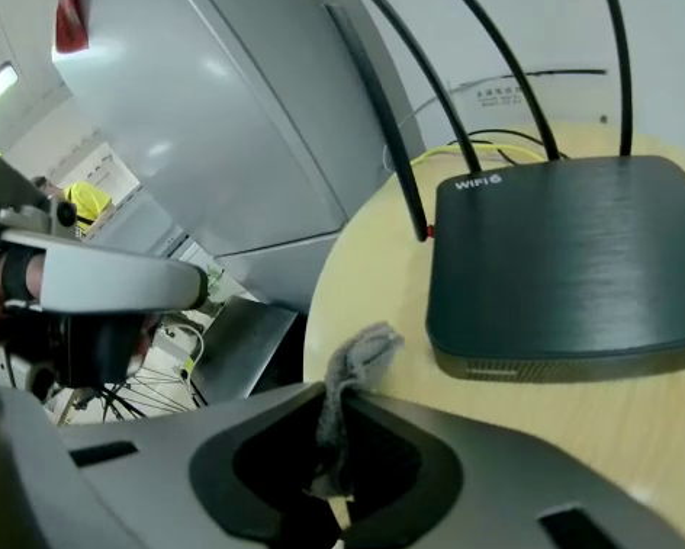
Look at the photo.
From the camera's viewpoint, the closer of pixel 264,228 and the small grey cloth located at 357,359 is the small grey cloth located at 357,359.
The small grey cloth located at 357,359 and pixel 453,384 sit about 7 centimetres from each other.
The vector from pixel 409,254 to pixel 264,228 has a length of 32 centimetres.
As for pixel 518,188 and pixel 409,254, the farther away is pixel 409,254.
Judging by eye, pixel 186,176 is 38 centimetres from the camera.
Between pixel 459,328 and pixel 182,93, the one that lies farther from the camera is pixel 182,93.
